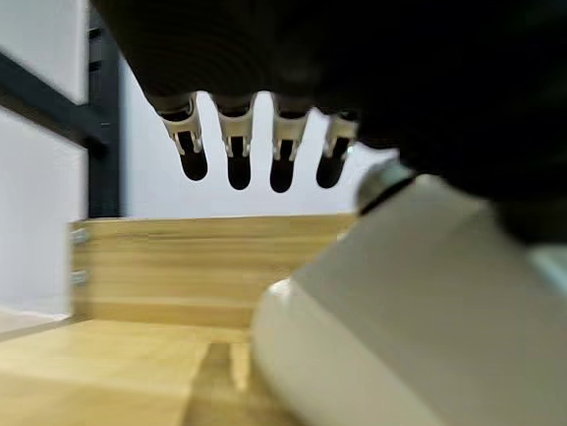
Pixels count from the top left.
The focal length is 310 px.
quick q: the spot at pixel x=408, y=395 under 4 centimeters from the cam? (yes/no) no
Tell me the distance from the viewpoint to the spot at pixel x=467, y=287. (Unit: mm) 72
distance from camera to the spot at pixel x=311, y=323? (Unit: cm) 9.4
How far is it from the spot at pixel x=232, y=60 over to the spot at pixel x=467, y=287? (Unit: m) 0.076
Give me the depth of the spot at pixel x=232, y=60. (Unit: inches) 2.8
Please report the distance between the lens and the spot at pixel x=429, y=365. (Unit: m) 0.069
